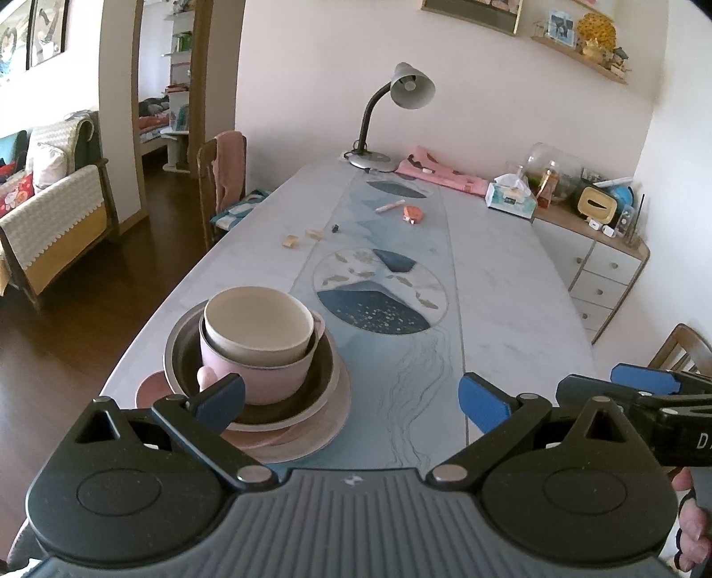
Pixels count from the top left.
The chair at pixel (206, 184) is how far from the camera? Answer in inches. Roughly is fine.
45
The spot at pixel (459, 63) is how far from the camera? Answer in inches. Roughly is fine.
41
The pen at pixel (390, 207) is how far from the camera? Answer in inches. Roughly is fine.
35
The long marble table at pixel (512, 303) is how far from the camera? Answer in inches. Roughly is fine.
25
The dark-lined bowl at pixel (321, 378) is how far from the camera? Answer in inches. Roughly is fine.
14
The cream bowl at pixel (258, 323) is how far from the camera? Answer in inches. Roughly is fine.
13
